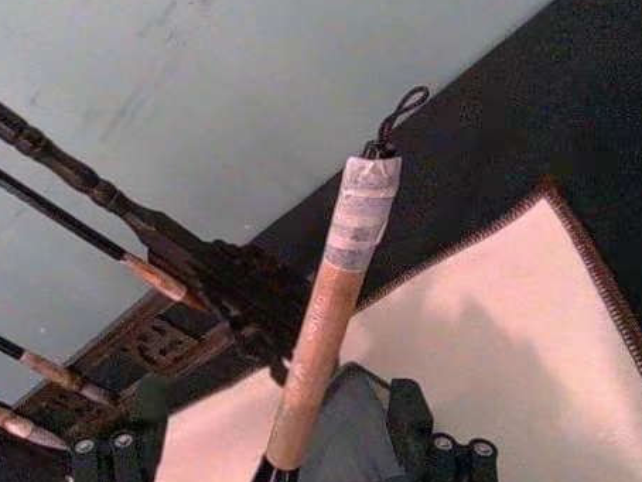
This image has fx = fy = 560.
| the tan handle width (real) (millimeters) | 13 |
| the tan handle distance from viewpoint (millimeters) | 167 |
